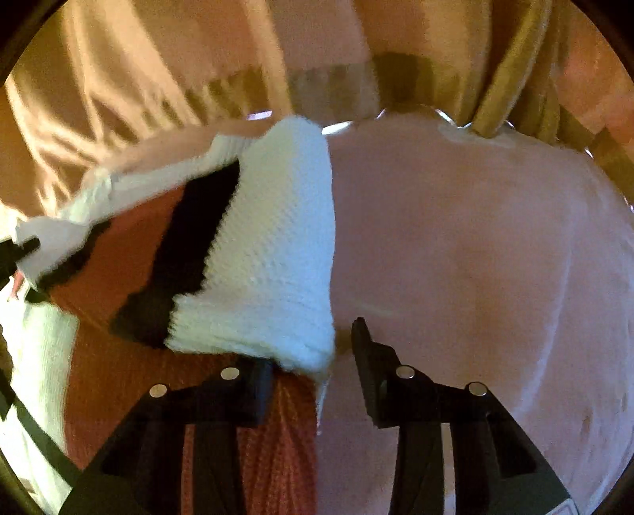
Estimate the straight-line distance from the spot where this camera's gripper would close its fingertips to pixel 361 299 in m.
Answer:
0.03

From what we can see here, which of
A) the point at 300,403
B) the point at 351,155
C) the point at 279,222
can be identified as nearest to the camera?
the point at 300,403

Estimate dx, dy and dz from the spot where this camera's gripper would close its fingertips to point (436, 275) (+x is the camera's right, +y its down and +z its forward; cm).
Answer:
(6.7, -3.1, 0.6)

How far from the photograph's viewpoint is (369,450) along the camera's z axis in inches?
3.60

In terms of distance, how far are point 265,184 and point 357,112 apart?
15.2 cm

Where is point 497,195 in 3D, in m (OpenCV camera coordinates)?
(0.150, -0.061, 0.165)

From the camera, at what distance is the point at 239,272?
0.11m

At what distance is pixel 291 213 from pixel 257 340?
0.204 ft

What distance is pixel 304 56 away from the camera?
14.7 centimetres

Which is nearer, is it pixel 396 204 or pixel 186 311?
pixel 186 311

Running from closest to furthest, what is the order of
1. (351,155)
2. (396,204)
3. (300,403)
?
(300,403) → (396,204) → (351,155)

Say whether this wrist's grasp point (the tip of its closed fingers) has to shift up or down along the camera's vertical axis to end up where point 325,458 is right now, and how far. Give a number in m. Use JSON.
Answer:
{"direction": "down", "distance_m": 0.056}

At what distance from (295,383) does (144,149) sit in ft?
1.18

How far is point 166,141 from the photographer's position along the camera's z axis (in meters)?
0.25

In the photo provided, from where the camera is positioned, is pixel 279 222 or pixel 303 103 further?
pixel 303 103

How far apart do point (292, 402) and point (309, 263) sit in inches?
2.44

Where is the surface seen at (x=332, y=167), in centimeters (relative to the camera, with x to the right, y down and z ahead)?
(0.8, -8.1, 19.0)

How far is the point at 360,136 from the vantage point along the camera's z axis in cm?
21.1

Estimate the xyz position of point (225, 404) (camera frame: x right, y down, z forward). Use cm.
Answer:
(-3.0, 4.3, 6.3)

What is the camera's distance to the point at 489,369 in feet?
0.34

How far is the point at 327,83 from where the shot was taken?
17.6 centimetres

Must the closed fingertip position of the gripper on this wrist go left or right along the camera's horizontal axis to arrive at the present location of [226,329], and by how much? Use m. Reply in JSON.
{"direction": "left", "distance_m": 0.039}

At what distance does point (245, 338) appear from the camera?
0.09m

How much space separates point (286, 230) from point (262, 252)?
0.02 metres

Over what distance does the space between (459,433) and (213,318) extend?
10.1 cm

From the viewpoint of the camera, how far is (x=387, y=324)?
4.88 inches

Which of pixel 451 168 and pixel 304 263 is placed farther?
pixel 451 168
